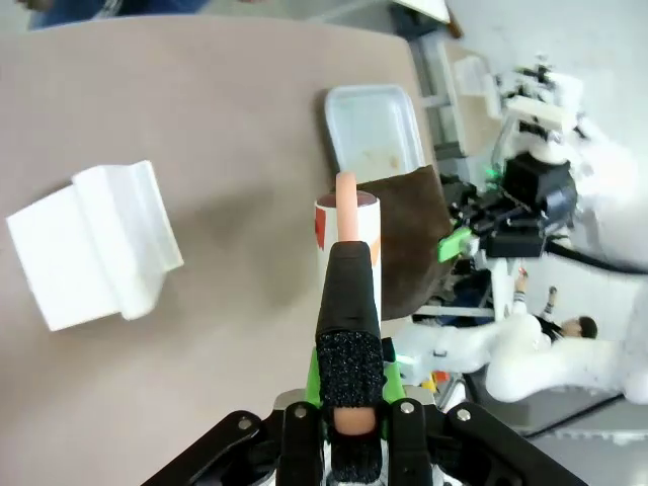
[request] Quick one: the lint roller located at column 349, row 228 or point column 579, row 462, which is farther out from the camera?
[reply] point column 579, row 462
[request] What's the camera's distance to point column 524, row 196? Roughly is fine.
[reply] 34 centimeters
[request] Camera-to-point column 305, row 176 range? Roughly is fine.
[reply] 51 centimeters
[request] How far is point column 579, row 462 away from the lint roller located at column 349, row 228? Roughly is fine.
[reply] 331 centimeters
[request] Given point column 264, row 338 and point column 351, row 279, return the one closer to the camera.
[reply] point column 351, row 279
